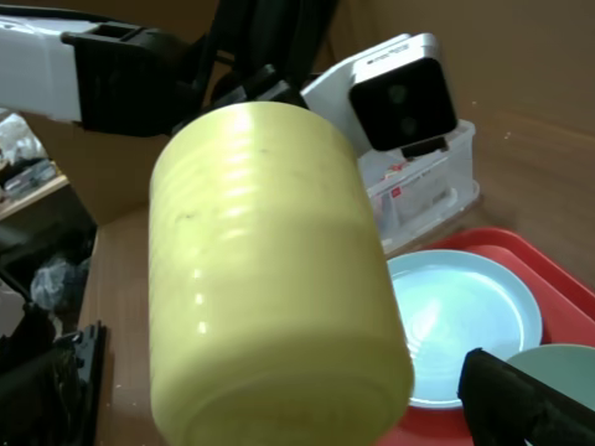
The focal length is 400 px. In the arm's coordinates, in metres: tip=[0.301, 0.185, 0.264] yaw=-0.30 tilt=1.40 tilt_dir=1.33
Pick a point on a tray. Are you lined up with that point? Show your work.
Tray: at (577, 314)
Spot straight below the gripper: (269, 369)
Gap right in the image ≈ 0.187 m
Gap up in the image ≈ 0.186 m
Image right, in the arm's axes = (cos(yaw), sin(yaw)) = (cos(-0.30), sin(-0.30)) = (0.955, -0.296)
Image up, in the arm's axes = (-sin(yaw), cos(yaw)) = (0.296, 0.955)
Move = gap right × image right + gap up × image up = 0.187 × (0.955, -0.296) + 0.186 × (0.296, 0.955) = (0.234, 0.122) m
Goal = tip + move = (0.301, 0.185) + (0.234, 0.122) = (0.535, 0.307) m
Length of the move = √(0.234² + 0.122²) = 0.264 m
Lined up (within 0.02 m)? 0.264 ≥ 0.02, so no
